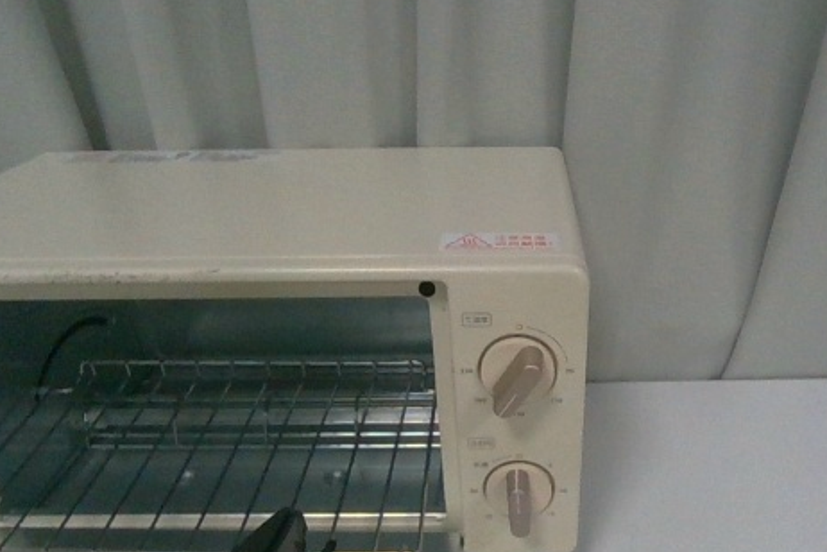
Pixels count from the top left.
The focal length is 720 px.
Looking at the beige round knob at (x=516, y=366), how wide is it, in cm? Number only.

3.5

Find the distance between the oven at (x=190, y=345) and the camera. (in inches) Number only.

20.7

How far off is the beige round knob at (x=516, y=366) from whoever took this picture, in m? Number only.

0.327

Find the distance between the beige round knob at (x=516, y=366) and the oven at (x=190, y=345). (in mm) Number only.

310

